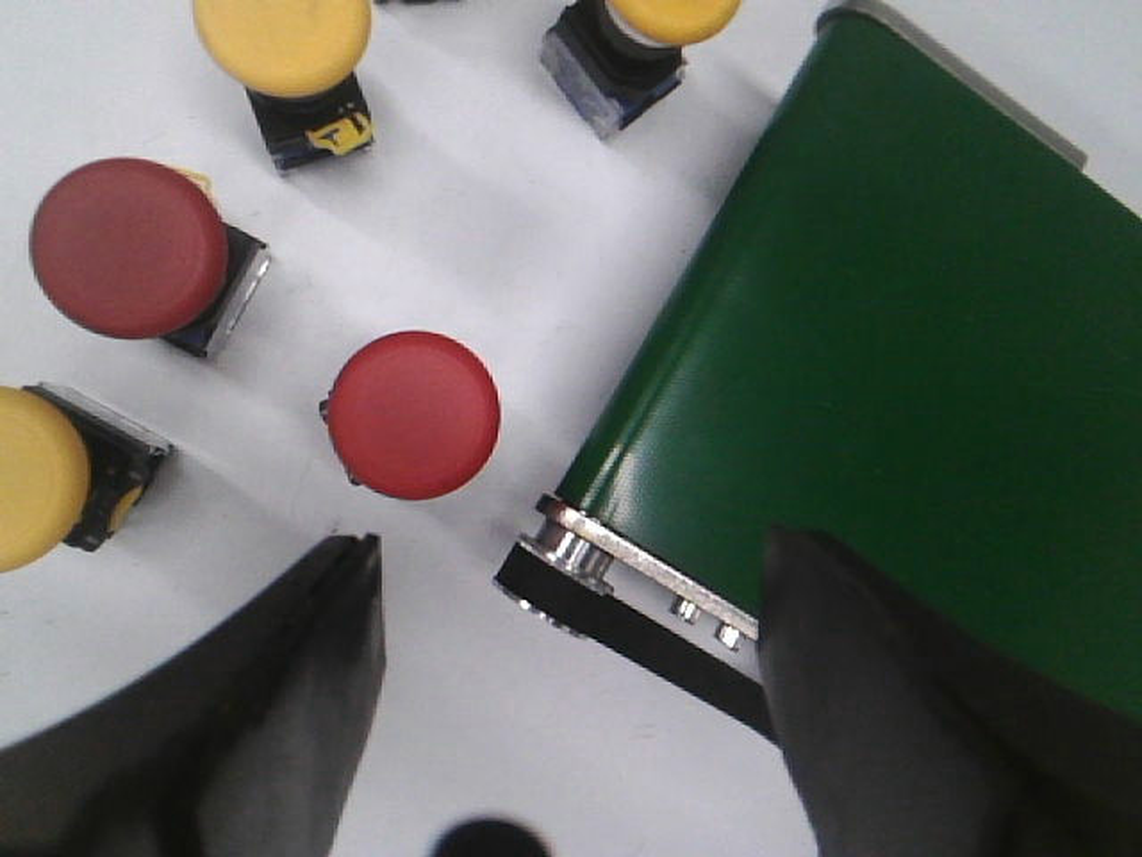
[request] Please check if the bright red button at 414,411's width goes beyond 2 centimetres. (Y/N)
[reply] Y
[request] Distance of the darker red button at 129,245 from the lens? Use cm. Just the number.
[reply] 18.5
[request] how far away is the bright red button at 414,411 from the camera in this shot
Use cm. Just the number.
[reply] 19.6
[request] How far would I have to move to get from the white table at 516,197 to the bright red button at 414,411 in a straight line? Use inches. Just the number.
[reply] 4.3
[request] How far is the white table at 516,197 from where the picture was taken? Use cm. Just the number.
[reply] 28.0
